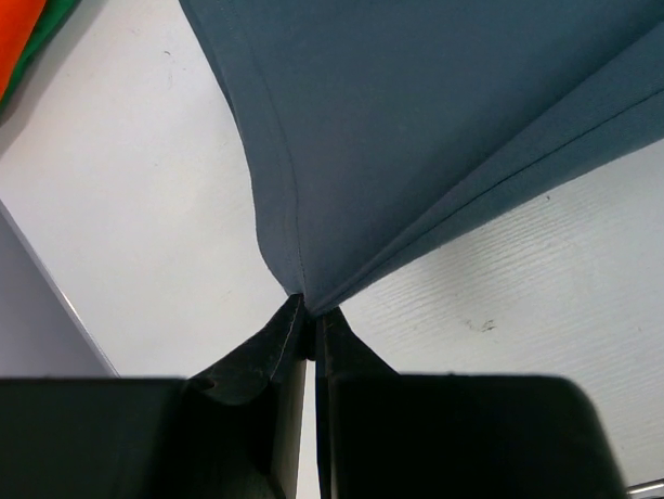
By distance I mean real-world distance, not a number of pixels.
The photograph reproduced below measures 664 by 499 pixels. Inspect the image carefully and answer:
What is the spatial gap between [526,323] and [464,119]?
130mm

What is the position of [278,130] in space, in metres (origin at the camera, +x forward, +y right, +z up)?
(0.261, -0.033, 0.073)

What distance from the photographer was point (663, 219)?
0.749 feet

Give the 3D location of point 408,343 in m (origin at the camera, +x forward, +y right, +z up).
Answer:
(0.282, 0.051, -0.063)

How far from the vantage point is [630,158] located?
0.739 ft

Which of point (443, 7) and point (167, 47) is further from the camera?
point (167, 47)

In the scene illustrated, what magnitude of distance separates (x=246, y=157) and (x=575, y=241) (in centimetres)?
20.7

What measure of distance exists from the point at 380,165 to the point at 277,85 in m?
0.080

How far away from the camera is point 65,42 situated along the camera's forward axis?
290 mm

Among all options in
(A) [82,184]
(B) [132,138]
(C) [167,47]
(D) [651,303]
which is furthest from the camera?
(A) [82,184]

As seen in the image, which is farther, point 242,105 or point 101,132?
point 101,132

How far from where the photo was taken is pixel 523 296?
0.257m

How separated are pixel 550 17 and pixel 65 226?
0.352 m

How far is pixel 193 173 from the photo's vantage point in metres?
0.291

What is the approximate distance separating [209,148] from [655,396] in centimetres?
31.9

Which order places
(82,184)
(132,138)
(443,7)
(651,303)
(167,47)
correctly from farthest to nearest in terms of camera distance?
(82,184), (132,138), (167,47), (651,303), (443,7)

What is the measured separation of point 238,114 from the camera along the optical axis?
26.7cm

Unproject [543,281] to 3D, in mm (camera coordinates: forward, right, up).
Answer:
(252, 126, -19)

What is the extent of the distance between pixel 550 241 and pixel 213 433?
0.245 metres

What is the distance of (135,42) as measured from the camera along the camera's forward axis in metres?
0.278

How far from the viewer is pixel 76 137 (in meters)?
0.307

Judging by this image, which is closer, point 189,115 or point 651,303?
point 651,303

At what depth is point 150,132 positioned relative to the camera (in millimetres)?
291
